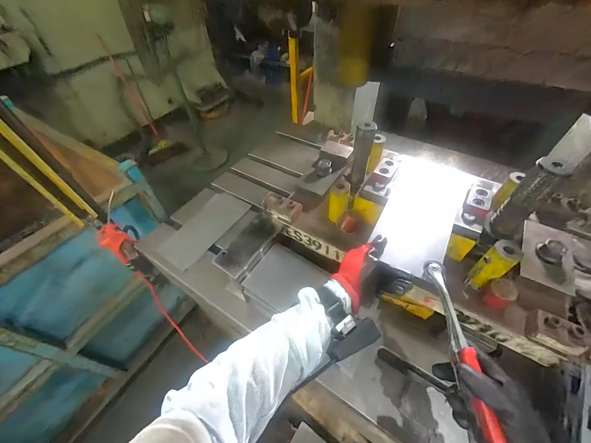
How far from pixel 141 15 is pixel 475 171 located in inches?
89.82

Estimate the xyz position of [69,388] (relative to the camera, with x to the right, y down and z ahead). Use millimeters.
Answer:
(-949, 703, 1071)

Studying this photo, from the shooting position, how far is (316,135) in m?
1.038

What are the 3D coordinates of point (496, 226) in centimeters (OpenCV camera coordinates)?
(38.7, 1.0, 49.2)

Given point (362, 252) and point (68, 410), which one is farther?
point (68, 410)

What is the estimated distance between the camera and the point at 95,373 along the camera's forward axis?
3.740 ft

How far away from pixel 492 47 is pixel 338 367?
1.818 ft

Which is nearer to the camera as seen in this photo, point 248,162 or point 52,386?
point 248,162

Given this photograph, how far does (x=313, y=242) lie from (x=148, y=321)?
114.3 cm

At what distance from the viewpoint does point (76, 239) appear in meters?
0.825

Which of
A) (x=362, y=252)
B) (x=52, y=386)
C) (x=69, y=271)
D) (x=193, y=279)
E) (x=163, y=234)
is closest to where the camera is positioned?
(x=362, y=252)

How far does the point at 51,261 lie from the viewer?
2.639ft

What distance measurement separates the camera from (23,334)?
0.833 meters

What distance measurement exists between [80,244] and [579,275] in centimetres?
139.3

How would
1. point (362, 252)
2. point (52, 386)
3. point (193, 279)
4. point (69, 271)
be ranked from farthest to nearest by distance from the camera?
point (52, 386)
point (69, 271)
point (193, 279)
point (362, 252)

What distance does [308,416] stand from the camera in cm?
111.2

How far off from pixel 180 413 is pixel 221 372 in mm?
49

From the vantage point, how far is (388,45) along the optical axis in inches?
13.68

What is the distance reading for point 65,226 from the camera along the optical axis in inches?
30.04

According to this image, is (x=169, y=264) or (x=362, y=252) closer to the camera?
(x=362, y=252)

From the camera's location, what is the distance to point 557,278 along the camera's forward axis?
454 mm

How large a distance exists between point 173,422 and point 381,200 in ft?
1.494

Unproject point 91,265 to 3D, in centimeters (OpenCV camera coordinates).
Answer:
(-75.1, 16.3, 93.7)
